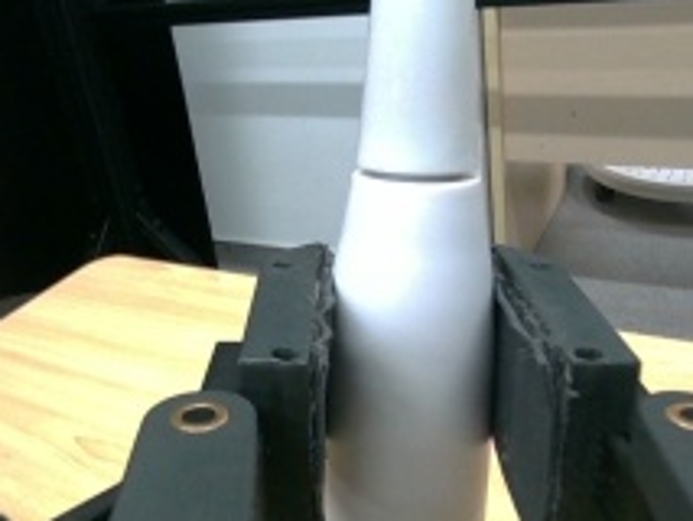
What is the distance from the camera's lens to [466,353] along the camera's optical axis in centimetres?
9.3

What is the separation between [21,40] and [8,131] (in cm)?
18.0

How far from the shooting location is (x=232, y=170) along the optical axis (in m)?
1.625

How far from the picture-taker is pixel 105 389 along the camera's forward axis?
0.422 m

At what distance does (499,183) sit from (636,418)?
1.371 meters

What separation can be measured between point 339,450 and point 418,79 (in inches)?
1.98

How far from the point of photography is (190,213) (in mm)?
1634

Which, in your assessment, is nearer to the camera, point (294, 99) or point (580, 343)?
point (580, 343)

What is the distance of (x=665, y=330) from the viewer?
133.2 cm

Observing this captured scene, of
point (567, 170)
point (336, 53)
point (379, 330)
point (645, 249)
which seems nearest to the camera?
point (379, 330)

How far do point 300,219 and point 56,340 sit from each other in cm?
113.5

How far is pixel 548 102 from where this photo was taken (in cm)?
128.8

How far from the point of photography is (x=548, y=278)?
95mm

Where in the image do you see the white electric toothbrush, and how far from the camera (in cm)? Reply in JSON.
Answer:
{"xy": [414, 359], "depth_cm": 9.1}

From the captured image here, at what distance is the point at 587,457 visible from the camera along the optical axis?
7.6 cm

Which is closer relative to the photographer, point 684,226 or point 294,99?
point 294,99

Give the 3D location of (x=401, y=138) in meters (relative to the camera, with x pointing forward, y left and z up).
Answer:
(0.089, -0.007, 0.015)

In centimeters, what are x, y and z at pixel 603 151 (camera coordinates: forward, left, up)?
(128.9, -46.8, 19.9)
